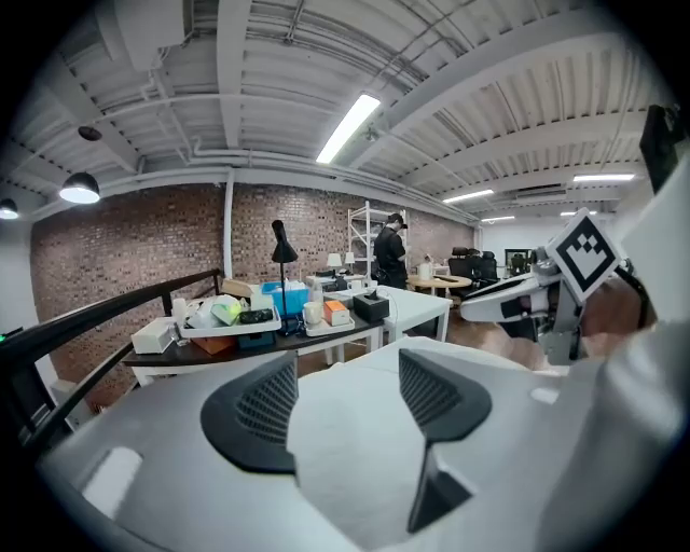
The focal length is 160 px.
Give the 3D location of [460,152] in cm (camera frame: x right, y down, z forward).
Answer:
(199.1, -216.6, 219.1)

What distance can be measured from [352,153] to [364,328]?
2.764 m

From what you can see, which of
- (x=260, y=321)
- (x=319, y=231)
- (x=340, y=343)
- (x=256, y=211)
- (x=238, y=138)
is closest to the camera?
(x=260, y=321)

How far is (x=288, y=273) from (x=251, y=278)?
0.602m

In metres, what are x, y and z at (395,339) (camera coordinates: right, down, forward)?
(0.231, 0.336, 0.781)

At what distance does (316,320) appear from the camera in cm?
76.1

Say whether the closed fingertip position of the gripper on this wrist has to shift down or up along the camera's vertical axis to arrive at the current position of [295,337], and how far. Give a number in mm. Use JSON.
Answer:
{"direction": "down", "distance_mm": 221}

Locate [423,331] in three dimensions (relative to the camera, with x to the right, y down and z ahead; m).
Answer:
(1.026, 0.818, 2.100)

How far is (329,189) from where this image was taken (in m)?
2.900

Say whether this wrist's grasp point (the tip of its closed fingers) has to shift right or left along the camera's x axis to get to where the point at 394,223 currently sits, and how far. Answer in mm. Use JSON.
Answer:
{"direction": "right", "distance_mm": 525}

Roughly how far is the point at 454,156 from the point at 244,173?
12.095ft

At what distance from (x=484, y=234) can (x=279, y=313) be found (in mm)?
6702

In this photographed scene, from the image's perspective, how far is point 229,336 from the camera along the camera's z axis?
52.8 cm

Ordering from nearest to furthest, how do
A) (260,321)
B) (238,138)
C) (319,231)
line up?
1. (260,321)
2. (238,138)
3. (319,231)

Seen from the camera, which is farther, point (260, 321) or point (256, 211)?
point (256, 211)

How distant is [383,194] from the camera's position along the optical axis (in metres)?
3.514

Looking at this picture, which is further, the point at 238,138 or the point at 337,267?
the point at 337,267

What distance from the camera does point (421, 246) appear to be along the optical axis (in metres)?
4.268

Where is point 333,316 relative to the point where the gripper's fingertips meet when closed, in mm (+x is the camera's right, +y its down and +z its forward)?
(-81, 145, 618)

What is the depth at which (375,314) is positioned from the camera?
0.789 m

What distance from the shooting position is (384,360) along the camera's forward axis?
1.525 ft

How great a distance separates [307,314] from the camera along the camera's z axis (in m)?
0.754

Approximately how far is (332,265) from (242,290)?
4.721 ft

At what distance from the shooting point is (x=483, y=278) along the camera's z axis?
2734 mm

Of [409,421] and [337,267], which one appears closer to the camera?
[409,421]

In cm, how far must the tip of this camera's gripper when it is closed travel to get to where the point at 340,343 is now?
66.2

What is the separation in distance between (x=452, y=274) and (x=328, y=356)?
8.611 ft
